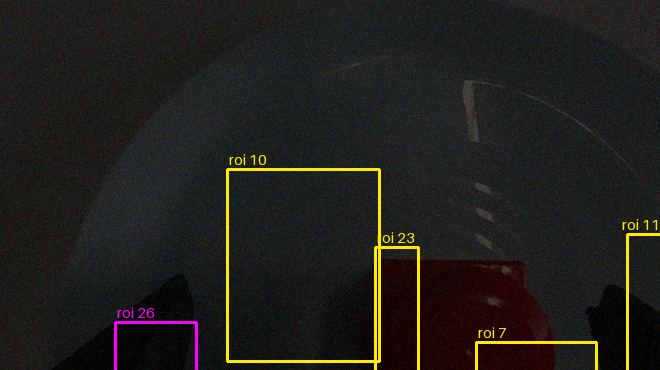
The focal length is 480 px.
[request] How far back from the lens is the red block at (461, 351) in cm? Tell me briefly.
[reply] The camera is separated from the red block at (461, 351) by 7.4 centimetres.
